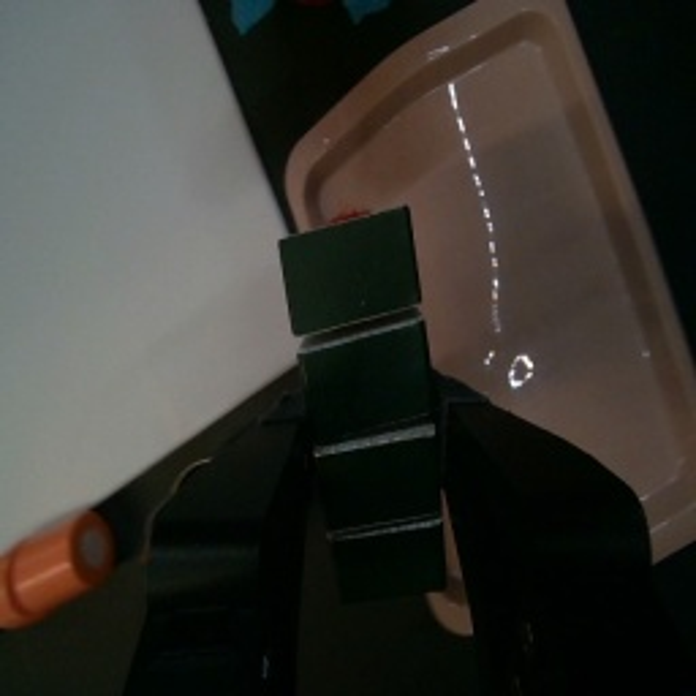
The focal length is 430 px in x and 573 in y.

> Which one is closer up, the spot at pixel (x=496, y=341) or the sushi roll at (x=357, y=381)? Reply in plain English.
The closer one is the sushi roll at (x=357, y=381).
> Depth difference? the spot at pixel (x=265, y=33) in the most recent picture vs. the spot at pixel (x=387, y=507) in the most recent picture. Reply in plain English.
Something like 0.121 metres.
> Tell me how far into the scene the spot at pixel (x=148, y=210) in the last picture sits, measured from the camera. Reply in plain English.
About 0.256 metres.
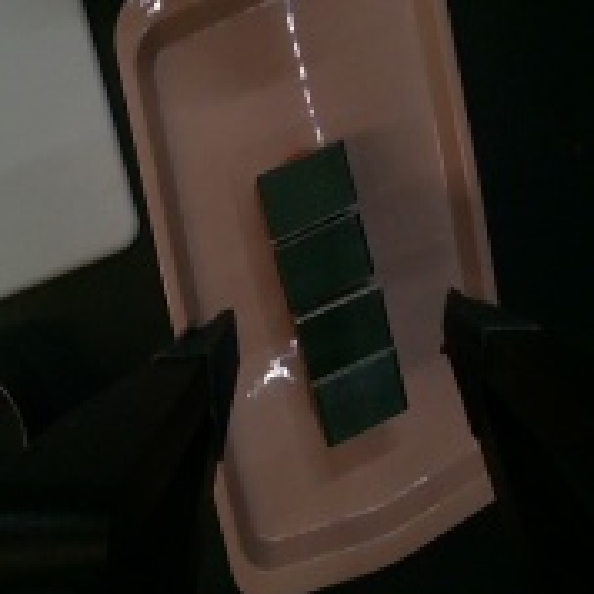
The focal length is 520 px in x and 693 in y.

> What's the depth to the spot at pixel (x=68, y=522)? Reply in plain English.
About 0.073 metres.
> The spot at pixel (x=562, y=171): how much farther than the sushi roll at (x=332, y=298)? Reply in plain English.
Around 0.051 metres, I think.
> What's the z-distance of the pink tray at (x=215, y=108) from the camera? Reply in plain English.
That's 0.245 metres.
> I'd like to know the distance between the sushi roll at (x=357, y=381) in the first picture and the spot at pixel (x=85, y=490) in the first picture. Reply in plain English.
That's roughly 0.247 metres.
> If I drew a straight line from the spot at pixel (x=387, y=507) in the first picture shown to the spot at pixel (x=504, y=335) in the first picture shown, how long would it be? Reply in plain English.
roughly 0.133 metres
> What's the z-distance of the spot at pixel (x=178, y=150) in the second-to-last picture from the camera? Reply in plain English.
About 0.250 metres.
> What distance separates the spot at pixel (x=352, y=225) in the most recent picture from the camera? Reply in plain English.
Around 0.221 metres.
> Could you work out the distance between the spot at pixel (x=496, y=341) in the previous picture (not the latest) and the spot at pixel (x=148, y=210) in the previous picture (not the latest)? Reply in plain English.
Straight line: 0.210 metres.
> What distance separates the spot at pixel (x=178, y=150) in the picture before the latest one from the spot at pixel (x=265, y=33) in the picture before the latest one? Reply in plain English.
Looks like 0.071 metres.
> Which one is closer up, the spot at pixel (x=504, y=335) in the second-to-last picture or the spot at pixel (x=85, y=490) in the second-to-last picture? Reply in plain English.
Going with the spot at pixel (x=504, y=335) in the second-to-last picture.
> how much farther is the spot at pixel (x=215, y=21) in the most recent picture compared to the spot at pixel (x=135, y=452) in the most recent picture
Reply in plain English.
It's 0.160 metres deeper.
